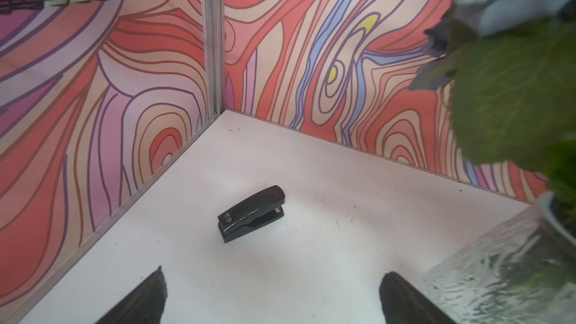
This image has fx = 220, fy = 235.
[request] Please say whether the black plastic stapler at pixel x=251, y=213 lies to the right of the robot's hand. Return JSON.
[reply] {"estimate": false}
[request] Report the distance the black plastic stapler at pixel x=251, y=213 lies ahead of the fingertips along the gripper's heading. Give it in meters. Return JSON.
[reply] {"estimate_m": 0.176}
